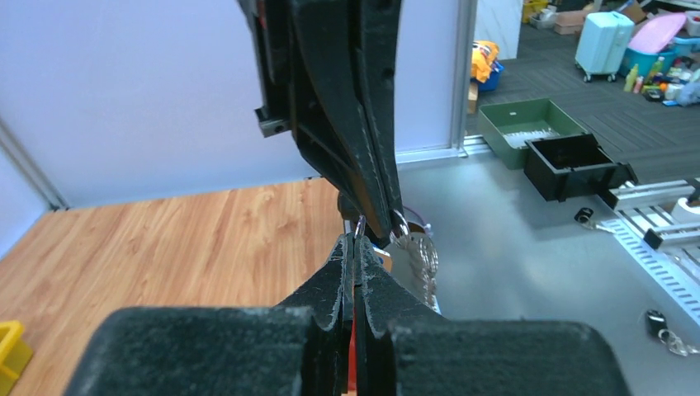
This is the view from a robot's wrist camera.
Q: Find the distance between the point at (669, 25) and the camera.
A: It's 291.8 cm away.
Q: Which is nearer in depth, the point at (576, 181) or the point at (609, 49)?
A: The point at (576, 181) is the nearer one.
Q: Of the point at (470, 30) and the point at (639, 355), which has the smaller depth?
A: That would be the point at (639, 355).
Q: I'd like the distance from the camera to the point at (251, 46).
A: Its depth is about 72.3 cm.
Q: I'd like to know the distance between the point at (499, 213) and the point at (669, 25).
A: Estimated: 352.8 cm.
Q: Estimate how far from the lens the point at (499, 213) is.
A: Maybe 69.3 cm.
